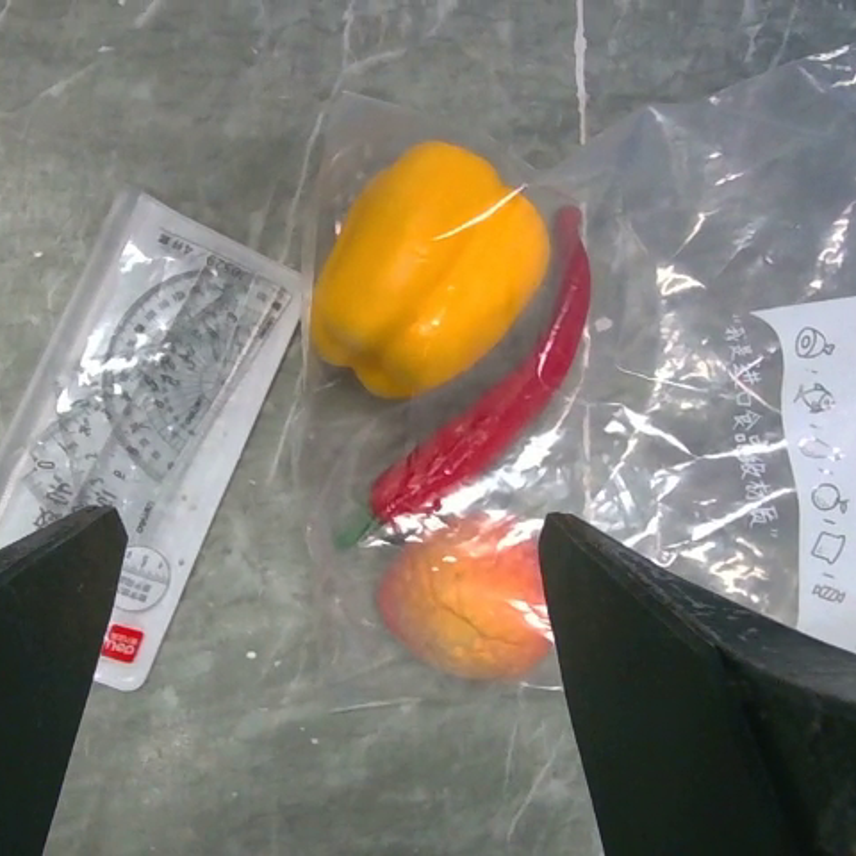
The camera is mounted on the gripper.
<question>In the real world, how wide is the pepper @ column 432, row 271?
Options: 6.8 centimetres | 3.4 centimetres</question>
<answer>6.8 centimetres</answer>
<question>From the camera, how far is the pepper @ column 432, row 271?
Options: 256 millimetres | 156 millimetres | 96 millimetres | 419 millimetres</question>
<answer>256 millimetres</answer>
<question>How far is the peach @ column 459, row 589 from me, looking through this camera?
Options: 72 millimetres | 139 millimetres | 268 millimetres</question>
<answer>268 millimetres</answer>
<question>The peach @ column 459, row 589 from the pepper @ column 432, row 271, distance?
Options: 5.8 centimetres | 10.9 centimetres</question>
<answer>10.9 centimetres</answer>
